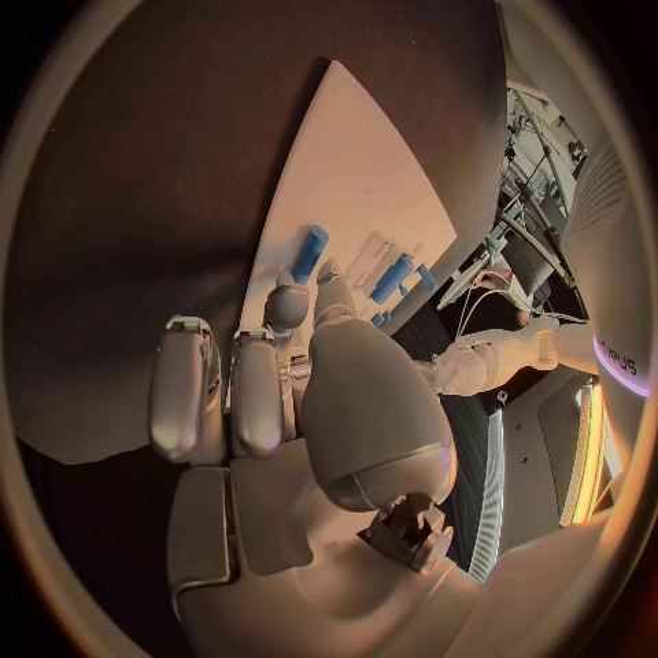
Give me the range from the camera to point (451, 402). Measure in inches. 65.1
Give the pixel coordinates of a blue peg. (310, 252)
how far away is point (276, 272) from point (220, 154)
Measure in inches. 3.2
